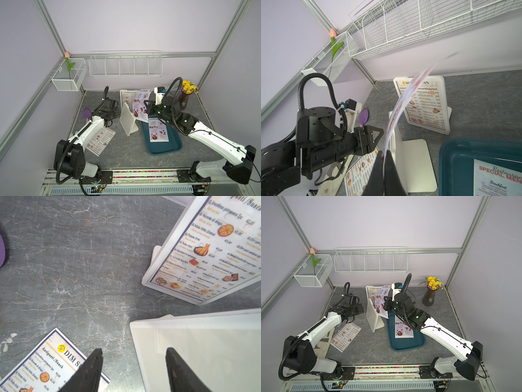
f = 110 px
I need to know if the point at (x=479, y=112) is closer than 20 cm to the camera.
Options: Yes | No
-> No
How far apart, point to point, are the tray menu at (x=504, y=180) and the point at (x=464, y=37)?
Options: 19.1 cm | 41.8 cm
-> 41.8 cm
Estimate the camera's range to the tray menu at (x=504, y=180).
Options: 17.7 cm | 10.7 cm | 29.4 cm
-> 29.4 cm
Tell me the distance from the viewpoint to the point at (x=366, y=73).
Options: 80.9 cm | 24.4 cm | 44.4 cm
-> 80.9 cm
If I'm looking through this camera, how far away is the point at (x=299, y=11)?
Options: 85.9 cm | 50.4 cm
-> 50.4 cm
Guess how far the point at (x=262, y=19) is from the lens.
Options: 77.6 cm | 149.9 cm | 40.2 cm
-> 40.2 cm
